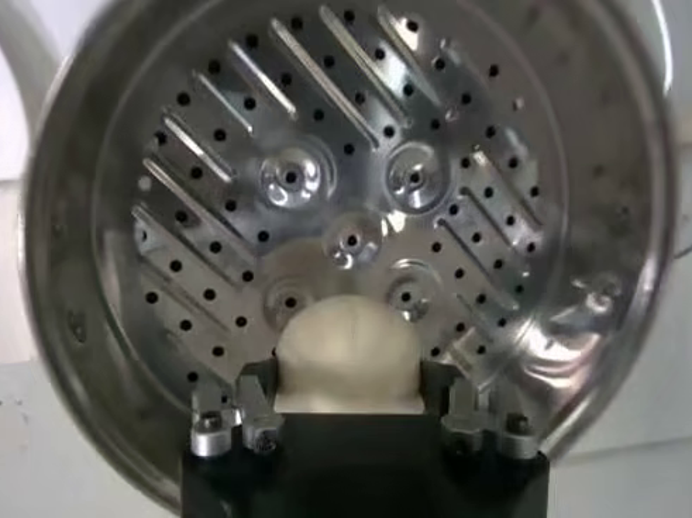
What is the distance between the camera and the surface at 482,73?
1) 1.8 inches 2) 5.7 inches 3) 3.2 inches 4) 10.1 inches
4) 10.1 inches

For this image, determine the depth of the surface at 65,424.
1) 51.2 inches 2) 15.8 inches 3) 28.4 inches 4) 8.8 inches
2) 15.8 inches

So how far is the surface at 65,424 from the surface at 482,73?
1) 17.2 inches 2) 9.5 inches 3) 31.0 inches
1) 17.2 inches

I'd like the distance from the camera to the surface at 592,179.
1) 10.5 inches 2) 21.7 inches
1) 10.5 inches

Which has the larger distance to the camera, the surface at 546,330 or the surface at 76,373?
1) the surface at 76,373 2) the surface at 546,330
2) the surface at 546,330

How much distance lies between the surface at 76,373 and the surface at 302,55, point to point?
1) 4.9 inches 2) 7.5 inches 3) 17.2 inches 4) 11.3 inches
2) 7.5 inches

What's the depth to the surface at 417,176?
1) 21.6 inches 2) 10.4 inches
2) 10.4 inches

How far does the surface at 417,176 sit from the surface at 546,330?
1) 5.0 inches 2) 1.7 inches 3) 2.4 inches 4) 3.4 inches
1) 5.0 inches

